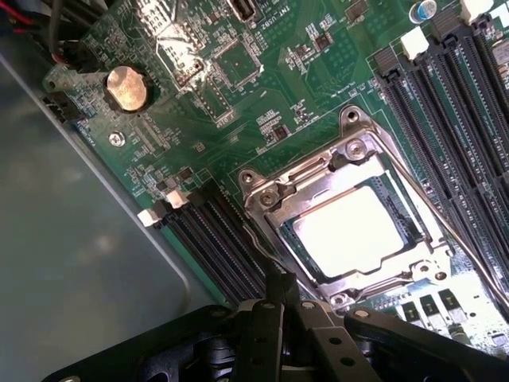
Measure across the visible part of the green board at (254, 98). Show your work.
Real size: about 14.3 cm
Endpoints: (78, 107), (380, 93)
Size in pixels = sqrt((380 - 78)^2 + (107 - 93)^2) = 302 px
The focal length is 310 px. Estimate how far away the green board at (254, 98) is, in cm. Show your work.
Depth = focal length * real size / size in pixels = 310 * 14.3 / 302 = 14.7 cm
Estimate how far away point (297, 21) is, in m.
0.12
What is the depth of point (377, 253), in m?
0.15
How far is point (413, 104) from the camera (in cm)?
12.6
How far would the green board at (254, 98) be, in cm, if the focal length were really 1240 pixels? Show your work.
Depth = focal length * real size / size in pixels = 1240 * 14.3 / 302 = 58.7 cm
